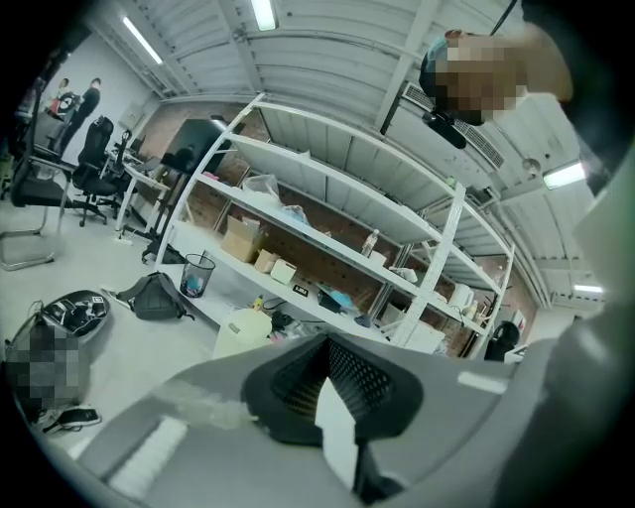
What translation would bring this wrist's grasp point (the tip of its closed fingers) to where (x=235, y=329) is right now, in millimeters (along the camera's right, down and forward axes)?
(-402, 281, 489)

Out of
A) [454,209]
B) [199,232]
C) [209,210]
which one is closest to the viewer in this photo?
[454,209]

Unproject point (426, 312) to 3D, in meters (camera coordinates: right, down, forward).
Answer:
(1.228, 0.635, 1.481)

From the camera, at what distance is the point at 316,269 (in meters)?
1.501

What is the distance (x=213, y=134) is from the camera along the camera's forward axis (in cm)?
109.4

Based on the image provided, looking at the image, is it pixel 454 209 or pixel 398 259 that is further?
pixel 398 259

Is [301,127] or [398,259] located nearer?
[301,127]

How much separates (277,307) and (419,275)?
4.683 feet

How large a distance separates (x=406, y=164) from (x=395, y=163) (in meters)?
0.091

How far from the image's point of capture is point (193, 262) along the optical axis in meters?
0.922

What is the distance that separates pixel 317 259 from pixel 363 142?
111.1 centimetres

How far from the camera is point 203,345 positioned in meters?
0.744

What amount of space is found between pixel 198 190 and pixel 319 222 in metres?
1.626

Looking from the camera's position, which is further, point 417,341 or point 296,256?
point 296,256

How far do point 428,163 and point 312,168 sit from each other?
1526mm

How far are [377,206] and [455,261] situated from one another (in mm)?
843

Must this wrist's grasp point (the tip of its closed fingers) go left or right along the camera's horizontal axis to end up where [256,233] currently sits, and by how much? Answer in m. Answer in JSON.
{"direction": "left", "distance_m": 0.429}

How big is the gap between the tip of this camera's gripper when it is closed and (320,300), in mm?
875

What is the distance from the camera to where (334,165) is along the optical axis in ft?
4.658

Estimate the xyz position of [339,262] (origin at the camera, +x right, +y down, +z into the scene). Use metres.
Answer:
(0.192, 0.048, 1.501)

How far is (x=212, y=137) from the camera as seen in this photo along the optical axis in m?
1.094

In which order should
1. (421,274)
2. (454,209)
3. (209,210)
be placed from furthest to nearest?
(209,210) > (421,274) > (454,209)

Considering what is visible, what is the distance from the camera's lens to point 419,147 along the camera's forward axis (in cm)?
126.3

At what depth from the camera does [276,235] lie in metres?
1.499

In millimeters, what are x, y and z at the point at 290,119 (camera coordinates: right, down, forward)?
(-265, -1201, 1011)

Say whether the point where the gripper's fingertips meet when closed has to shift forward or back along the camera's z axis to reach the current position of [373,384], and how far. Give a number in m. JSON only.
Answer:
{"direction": "back", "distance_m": 0.049}

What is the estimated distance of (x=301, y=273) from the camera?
1498mm
